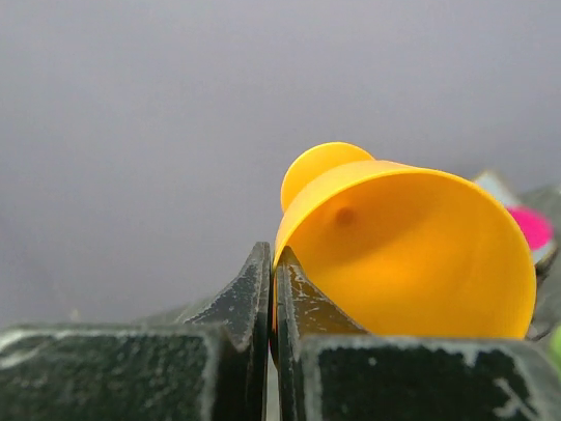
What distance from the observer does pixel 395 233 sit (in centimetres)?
19.2

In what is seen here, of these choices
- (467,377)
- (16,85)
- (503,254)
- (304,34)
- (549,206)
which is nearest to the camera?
(467,377)

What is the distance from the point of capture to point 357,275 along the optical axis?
7.82 inches

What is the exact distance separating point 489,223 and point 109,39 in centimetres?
57.5

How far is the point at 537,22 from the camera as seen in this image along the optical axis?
2.395 feet

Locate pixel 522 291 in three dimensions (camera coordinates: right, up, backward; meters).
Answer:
(0.078, -0.026, -0.131)

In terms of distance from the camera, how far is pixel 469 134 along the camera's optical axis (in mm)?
845

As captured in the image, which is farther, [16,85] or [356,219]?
[16,85]

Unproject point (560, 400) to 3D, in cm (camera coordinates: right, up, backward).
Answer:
(2.2, -1.5, -3.2)

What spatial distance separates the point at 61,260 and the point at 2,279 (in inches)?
5.08

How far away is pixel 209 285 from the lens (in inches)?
34.53

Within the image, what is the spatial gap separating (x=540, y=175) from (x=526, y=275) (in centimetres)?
102.7

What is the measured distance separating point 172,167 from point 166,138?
0.181 ft

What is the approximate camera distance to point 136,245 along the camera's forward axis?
76.6 centimetres

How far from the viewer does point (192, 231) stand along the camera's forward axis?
2.574 ft

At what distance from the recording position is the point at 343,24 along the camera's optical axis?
25.15 inches

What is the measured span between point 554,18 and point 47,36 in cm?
85.1

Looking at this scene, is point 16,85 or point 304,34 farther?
point 304,34

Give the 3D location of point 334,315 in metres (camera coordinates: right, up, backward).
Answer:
(0.011, -0.022, -0.085)

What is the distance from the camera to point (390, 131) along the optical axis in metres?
0.784

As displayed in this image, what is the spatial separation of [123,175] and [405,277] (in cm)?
59.4

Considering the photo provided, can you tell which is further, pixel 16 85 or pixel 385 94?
pixel 385 94

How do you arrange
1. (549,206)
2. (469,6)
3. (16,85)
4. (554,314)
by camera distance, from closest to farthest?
(16,85) → (469,6) → (554,314) → (549,206)
